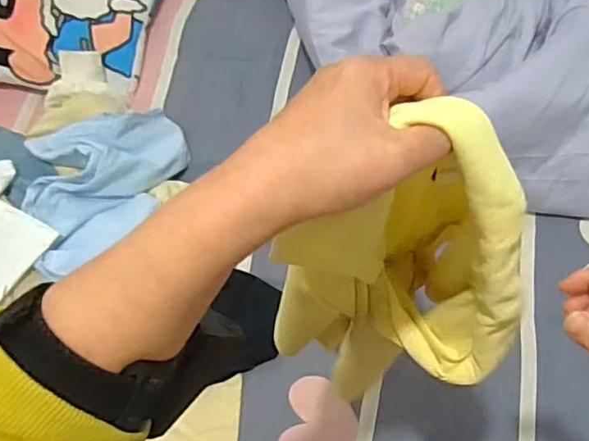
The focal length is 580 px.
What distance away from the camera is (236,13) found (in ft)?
4.137

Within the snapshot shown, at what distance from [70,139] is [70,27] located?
262mm

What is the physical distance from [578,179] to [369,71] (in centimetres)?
74.2

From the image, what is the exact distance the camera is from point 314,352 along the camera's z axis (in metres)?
0.934

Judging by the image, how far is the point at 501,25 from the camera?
0.891m

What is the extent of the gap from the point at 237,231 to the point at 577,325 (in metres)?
0.196

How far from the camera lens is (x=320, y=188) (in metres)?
0.255

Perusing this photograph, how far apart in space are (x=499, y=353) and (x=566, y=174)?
0.599m

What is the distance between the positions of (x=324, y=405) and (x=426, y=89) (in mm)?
712

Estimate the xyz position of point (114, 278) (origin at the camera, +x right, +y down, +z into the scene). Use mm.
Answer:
(-69, 24, 255)

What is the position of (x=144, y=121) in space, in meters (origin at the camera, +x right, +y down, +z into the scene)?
(-0.243, -0.170, 1.089)

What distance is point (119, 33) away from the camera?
4.011ft

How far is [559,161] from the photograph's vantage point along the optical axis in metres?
0.878

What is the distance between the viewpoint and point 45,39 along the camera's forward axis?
3.993ft

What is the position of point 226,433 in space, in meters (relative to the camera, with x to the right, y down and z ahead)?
(-0.094, 0.323, 0.913)

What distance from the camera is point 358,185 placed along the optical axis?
256 mm

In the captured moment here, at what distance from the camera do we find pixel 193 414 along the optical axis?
0.926m

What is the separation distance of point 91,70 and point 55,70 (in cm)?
6.7
